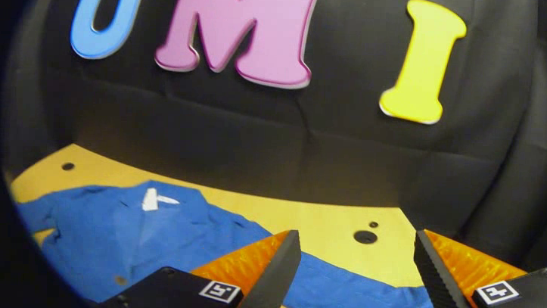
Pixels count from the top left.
[request] How much distance separates the camera from the tabletop @ (x=334, y=221)?
[reply] roughly 0.551 meters
[request] What's the camera depth reading for the surface at (x=287, y=130)?
[reply] roughly 0.547 meters
[request] Quick one: depth of the black cloth wall @ (x=319, y=152)?
[reply] roughly 0.568 meters
[request] Check if the surface at (x=492, y=250) is closer to camera than the surface at (x=408, y=54). True or false?
[reply] false
[request] What's the additional depth of the surface at (x=172, y=157) compared with the surface at (x=405, y=44)?
[reply] roughly 0.192 meters
[request] Given 0.1 meters, is the surface at (x=414, y=288) nearer the camera than that? True or false?
[reply] false
[request] i need the depth for the surface at (x=509, y=251)
[reply] roughly 0.472 meters
